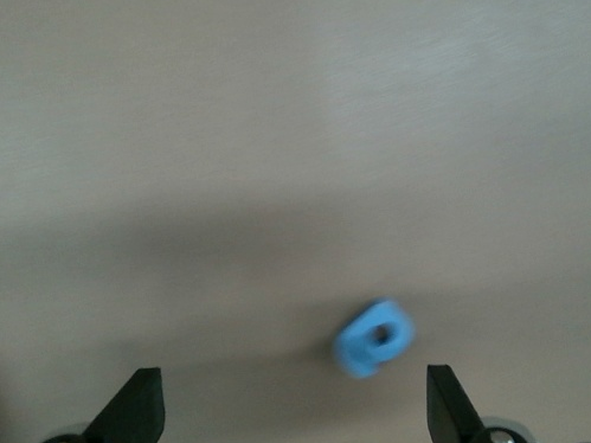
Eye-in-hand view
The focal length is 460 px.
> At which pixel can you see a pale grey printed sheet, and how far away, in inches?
I don't see the pale grey printed sheet anywhere in the frame.
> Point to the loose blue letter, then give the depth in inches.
(373, 338), 8 inches
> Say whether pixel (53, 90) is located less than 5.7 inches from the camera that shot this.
Nope.
